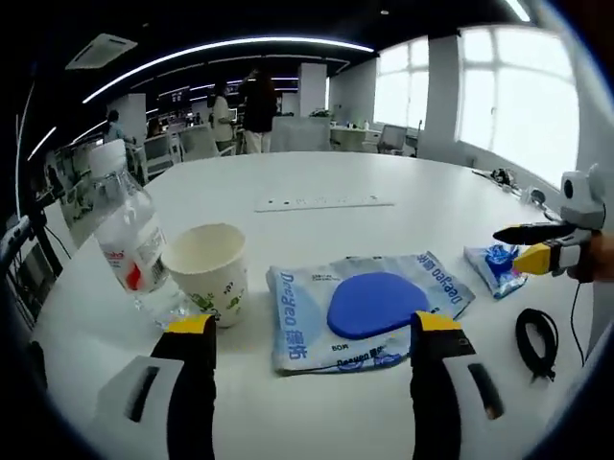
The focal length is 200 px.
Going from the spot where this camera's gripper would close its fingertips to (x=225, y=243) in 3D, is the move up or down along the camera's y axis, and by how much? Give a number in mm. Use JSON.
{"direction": "up", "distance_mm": 36}

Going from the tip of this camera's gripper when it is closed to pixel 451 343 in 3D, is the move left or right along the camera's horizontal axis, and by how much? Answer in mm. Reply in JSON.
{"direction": "right", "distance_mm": 64}

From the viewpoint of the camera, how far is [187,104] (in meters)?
2.311

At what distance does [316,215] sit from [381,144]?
291.7cm

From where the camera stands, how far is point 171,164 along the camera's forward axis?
2142mm

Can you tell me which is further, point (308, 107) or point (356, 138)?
point (308, 107)

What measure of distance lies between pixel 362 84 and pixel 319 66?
145.6 centimetres

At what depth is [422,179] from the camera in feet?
2.077

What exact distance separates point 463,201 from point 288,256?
553 millimetres

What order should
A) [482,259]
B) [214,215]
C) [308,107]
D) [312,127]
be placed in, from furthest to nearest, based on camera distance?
[308,107] > [312,127] > [214,215] > [482,259]

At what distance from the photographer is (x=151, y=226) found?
4.70 inches

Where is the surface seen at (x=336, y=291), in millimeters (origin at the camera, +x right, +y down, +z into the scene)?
(23, 65, 198)

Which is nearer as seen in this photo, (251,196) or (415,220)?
(415,220)

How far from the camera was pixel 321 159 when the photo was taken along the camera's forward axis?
30.46 inches

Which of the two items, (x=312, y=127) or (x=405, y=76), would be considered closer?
(x=312, y=127)

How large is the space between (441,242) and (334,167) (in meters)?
0.460

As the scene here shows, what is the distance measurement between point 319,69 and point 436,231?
20.285ft

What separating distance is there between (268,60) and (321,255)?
604.0 cm

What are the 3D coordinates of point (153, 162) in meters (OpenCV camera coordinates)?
(-2.133, -0.872, 1.959)

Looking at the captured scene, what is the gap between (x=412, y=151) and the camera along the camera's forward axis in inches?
106.79

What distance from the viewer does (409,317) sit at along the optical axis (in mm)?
168

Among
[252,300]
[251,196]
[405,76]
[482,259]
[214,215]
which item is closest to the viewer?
[252,300]

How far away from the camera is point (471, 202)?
49.4cm

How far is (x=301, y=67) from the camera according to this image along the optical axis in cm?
439.7

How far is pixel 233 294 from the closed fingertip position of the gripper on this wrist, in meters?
0.067

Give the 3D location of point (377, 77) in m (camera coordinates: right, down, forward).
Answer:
(1.449, -3.420, 3.484)

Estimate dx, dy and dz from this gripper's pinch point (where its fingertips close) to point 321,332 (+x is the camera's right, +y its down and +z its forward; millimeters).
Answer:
(10, 41, 38)
